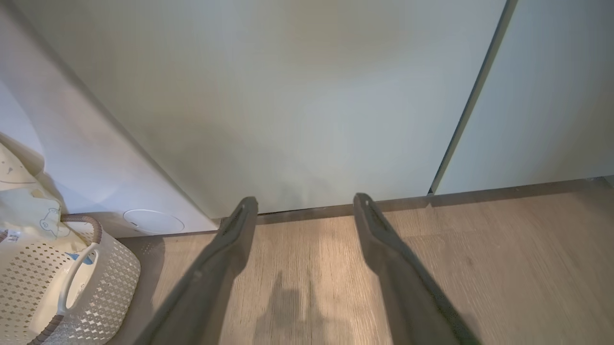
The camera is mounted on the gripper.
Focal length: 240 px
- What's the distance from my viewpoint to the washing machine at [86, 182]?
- 350 mm
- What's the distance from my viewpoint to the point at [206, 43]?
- 203 mm
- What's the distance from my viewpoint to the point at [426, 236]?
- 462 mm
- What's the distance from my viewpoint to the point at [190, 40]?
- 200 mm
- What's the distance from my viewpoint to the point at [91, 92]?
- 233 mm
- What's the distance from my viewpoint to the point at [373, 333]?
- 375 mm
